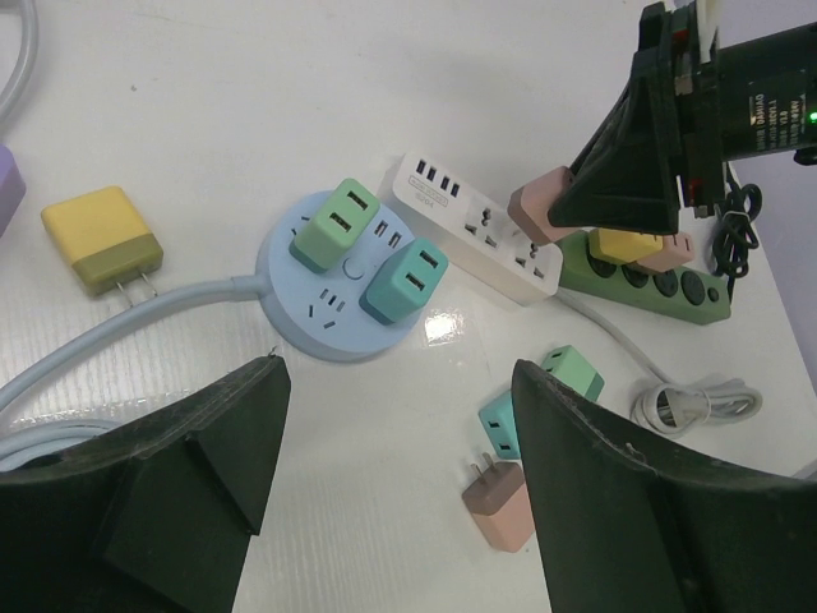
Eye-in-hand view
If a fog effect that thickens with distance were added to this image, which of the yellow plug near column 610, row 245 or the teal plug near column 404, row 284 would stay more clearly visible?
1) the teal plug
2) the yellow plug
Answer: 1)
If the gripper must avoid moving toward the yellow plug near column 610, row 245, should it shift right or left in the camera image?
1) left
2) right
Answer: 1)
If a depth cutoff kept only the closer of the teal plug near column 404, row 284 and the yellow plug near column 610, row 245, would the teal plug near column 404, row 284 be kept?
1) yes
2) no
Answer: 1)
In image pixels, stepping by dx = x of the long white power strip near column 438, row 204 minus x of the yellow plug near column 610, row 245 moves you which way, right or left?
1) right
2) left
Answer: 2)
